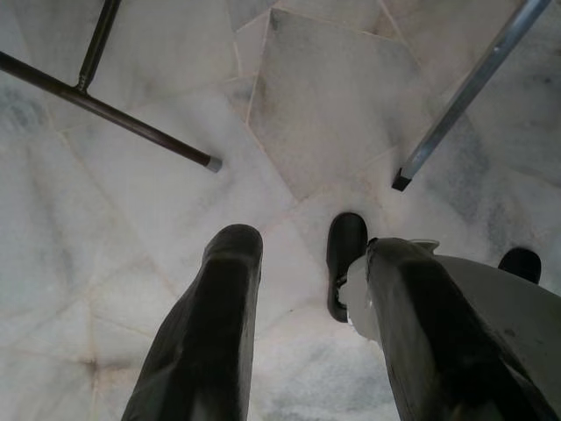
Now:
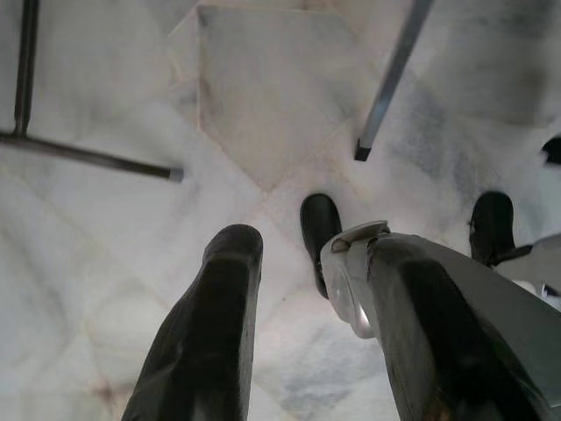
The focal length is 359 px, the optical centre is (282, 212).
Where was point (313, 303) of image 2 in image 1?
[319, 320]
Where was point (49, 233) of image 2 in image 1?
[77, 194]
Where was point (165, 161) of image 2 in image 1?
[206, 149]
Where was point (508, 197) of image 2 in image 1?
[538, 257]
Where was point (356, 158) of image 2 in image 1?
[393, 186]
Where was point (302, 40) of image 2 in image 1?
[365, 62]
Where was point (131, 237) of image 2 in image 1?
[155, 215]
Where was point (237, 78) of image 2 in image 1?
[294, 84]
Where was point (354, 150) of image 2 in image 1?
[393, 178]
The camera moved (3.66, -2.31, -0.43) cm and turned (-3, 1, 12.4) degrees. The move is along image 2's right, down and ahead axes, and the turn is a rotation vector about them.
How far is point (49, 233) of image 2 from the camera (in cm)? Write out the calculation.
Match in image 1: (77, 194)
Lens distortion: small
With the camera's turn undone = (77, 194) rotated by (3, -1, -12.4) degrees = (67, 221)
Parallax in x = 67 - 49 = 18 px
Pixels from centre = 67 - 282 = -215 px
Depth = (focal length * move right - pixels from centre * move ahead) / parallax = (359 * 3.66 - (-215) * (-0.43)) / 18 = (1313.94 - 92.45) / 18 = 1221.49 / 18 = 67.9 cm
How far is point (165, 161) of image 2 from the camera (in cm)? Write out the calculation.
Match in image 1: (206, 149)
Lens distortion: small
With the camera's turn undone = (206, 149) rotated by (3, -1, -12.4) degrees = (185, 148)
Parallax in x = 185 - 165 = 20 px
Pixels from centre = 185 - 282 = -97 px
Depth = (focal length * move right - pixels from centre * move ahead) / parallax = (359 * 3.66 - (-97) * (-0.43)) / 20 = (1313.94 - 41.71) / 20 = 1272.23 / 20 = 63.6 cm
